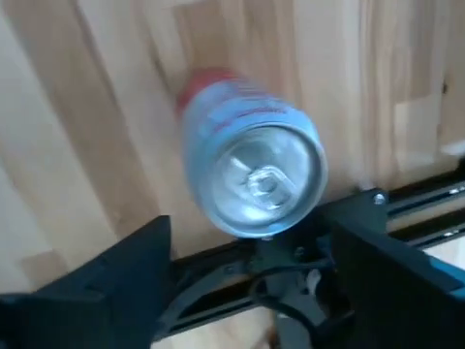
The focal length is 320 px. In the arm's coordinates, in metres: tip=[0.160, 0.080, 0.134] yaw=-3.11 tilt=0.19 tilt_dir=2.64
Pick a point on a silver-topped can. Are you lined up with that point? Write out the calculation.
Silver-topped can: pixel (254, 179)
Where the gripper would land: (242, 188)
Error right in the picture ≈ 0.005 m
Error up in the picture ≈ 0.004 m
Picture right, in the arm's axes = (cos(yaw), sin(yaw)) = (cos(-3.11), sin(-3.11)) = (-1.000, -0.032)
Picture up, in the arm's axes = (-sin(yaw), cos(yaw)) = (0.032, -1.000)
Move = error right * picture right + error up * picture up = 0.005 * (-1.000, -0.032) + 0.004 * (0.032, -1.000) = (-0.005, -0.004) m
New position = tip + move = (0.160, 0.080) + (-0.005, -0.004) = (0.155, 0.076) m
Distance to move = sqrt((-0.005)^2 + (-0.004)^2) = 0.006 m
Lined up (within 0.02 m)? 0.006 < 0.02, so yes
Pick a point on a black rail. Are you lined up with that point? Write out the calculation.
Black rail: pixel (455, 189)
Where the gripper would land: (242, 188)
Error right in the picture ≈ 0.239 m
Error up in the picture ≈ -0.083 m
Picture right, in the arm's axes = (cos(yaw), sin(yaw)) = (cos(-3.11), sin(-3.11)) = (-1.000, -0.032)
Picture up, in the arm's axes = (-sin(yaw), cos(yaw)) = (0.032, -1.000)
Move = error right * picture right + error up * picture up = 0.239 * (-1.000, -0.032) + (-0.083) * (0.032, -1.000) = (-0.242, 0.075) m
New position = tip + move = (0.160, 0.080) + (-0.242, 0.075) = (-0.082, 0.155) m
Distance to move = sqrt((-0.242)^2 + 0.075^2) = 0.253 m
Lined up (within 0.02 m)? 0.253 >= 0.02, so no
